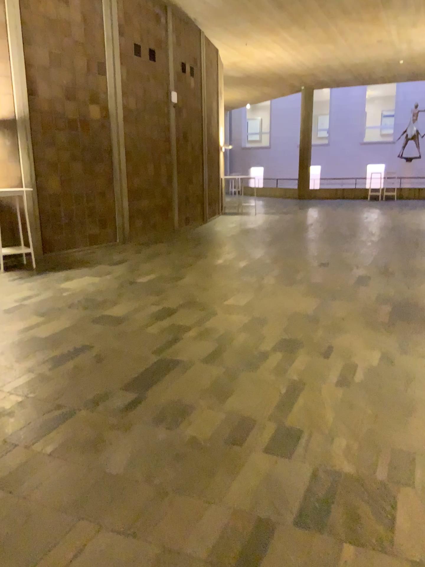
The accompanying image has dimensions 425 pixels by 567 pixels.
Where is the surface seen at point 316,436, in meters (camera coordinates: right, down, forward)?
(0.58, 0.87, 2.59)

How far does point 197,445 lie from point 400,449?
107 centimetres

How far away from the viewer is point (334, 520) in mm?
1963

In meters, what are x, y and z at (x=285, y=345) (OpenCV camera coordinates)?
(0.61, 0.57, 3.91)

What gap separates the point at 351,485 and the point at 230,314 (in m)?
2.64

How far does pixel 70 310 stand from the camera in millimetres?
4918

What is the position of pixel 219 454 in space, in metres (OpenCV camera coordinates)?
(0.04, 0.92, 2.44)

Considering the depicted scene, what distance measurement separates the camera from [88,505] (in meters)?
2.08

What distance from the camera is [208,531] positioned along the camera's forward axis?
192 centimetres

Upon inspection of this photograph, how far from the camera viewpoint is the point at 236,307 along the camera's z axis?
16.1 ft

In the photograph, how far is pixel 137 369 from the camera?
3475 mm

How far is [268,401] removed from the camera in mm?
2990

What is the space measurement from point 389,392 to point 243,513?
1510 millimetres

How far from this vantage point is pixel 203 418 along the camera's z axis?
2795 mm

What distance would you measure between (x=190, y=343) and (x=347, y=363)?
4.21ft

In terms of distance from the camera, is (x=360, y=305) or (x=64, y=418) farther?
(x=360, y=305)

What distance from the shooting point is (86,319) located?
4.64 meters

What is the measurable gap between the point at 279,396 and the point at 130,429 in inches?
38.2

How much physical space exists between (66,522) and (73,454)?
51 centimetres

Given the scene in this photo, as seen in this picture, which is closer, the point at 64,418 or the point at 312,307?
the point at 64,418
